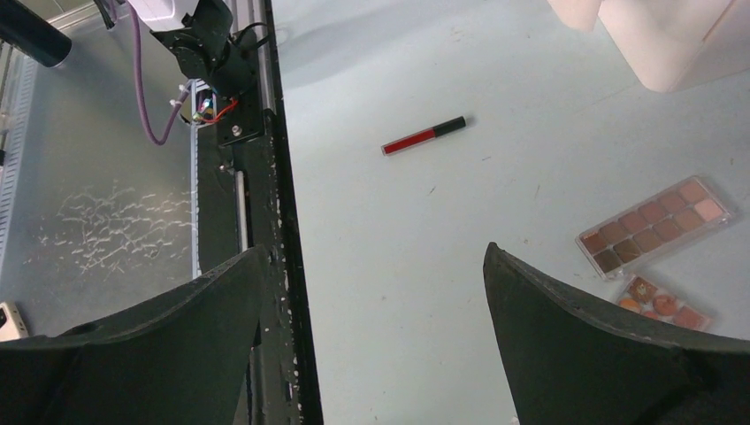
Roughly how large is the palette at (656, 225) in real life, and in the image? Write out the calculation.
Physical span ≈ 13.4 cm
Endpoints: (589, 260), (715, 195)
Apparent span = √((715 - 589)² + (260 - 195)²) = 142 px
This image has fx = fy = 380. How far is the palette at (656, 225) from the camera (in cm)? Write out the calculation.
Distance from the camera = focal length · physical span / apparent span = 380 · 13.4 / 142 = 35.9 cm
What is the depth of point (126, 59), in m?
0.659
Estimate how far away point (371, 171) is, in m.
0.469
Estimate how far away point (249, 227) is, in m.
0.487
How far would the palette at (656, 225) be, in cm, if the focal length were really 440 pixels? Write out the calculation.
Distance from the camera = focal length · physical span / apparent span = 440 · 13.4 / 142 = 41.5 cm
